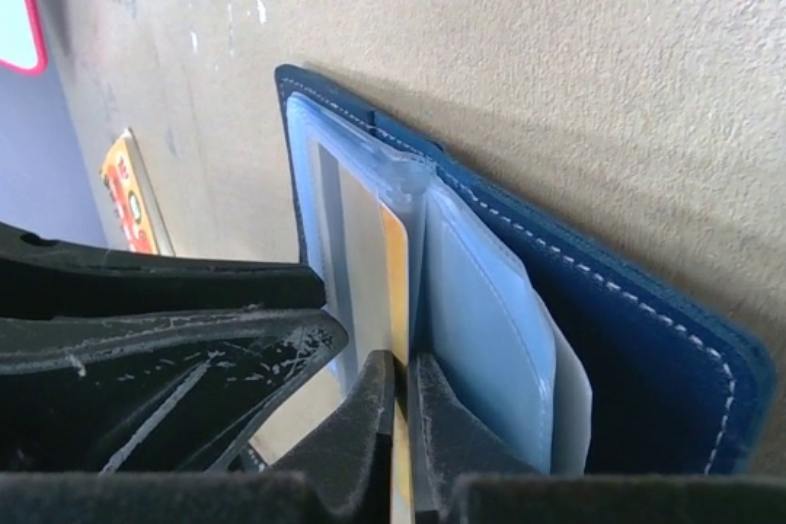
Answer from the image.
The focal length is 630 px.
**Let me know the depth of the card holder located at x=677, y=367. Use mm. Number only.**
98

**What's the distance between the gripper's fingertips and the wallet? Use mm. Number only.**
52

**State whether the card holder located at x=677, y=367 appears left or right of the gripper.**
right

